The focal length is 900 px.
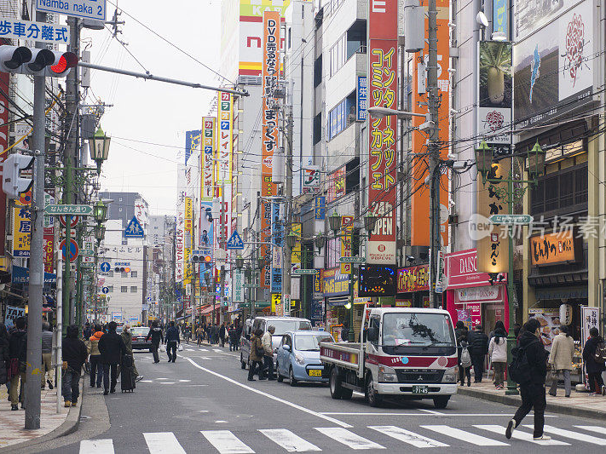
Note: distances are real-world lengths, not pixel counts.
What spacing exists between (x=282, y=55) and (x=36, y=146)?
6609 centimetres

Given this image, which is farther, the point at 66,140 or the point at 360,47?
the point at 360,47

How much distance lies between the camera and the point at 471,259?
1286 inches

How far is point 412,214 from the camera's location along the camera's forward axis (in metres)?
40.6

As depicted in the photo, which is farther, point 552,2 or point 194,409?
point 552,2

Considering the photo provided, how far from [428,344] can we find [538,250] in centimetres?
967

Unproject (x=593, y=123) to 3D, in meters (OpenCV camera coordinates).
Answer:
(8.32, -2.95, 25.52)

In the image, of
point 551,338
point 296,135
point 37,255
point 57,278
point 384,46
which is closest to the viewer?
point 37,255

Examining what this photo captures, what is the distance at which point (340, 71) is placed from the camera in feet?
180

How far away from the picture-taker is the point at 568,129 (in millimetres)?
26900

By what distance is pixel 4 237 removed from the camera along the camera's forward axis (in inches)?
1322

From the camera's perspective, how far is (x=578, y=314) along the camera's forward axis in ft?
88.1

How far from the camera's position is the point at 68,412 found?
1790 centimetres

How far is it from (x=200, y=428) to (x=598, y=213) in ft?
47.1

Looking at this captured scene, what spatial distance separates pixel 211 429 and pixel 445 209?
80.0 ft

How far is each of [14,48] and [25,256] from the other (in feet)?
71.7

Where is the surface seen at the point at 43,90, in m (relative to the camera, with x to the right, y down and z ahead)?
(-4.33, -2.27, 14.99)

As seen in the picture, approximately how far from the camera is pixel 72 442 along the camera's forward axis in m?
14.0

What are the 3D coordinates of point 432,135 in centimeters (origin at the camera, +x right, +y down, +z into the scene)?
(372, -265, 2568)

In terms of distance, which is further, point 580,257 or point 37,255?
point 580,257

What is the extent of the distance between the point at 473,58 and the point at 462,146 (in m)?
3.41

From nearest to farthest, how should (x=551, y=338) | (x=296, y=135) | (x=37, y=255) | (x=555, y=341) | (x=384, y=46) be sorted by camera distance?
(x=37, y=255) → (x=555, y=341) → (x=551, y=338) → (x=384, y=46) → (x=296, y=135)

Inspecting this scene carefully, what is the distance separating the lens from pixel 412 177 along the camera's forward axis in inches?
1560
